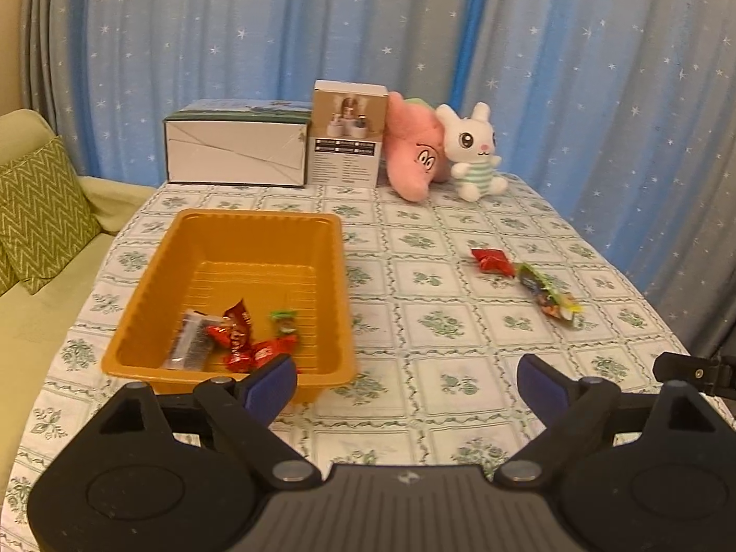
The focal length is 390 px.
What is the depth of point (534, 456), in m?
0.064
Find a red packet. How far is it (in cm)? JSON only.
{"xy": [494, 261], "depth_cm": 53.8}
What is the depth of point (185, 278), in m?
0.407
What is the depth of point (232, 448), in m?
0.068
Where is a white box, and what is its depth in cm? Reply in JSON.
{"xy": [215, 140], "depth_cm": 60.3}
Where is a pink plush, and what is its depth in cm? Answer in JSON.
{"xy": [413, 138], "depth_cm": 70.9}
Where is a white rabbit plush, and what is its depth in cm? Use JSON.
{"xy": [468, 138], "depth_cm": 68.9}
